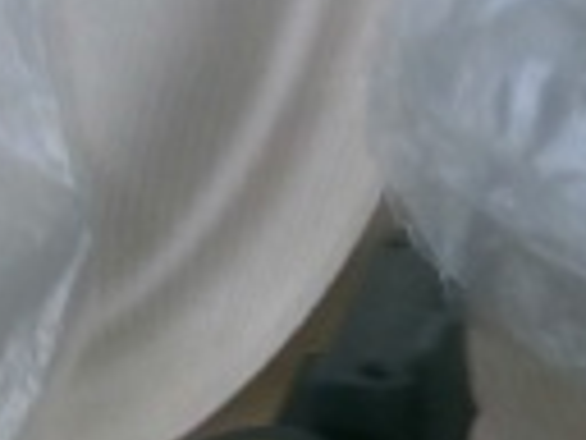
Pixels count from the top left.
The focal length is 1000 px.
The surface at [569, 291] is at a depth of 86 millimetres.
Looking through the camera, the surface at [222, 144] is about 164 millimetres away.
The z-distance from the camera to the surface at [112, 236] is 169 millimetres.
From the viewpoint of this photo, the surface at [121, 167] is 170 millimetres away.
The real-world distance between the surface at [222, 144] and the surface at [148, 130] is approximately 13 millimetres.
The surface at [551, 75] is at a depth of 86 millimetres.
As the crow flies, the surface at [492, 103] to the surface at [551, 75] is 6 millimetres.
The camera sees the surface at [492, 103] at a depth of 88 millimetres.
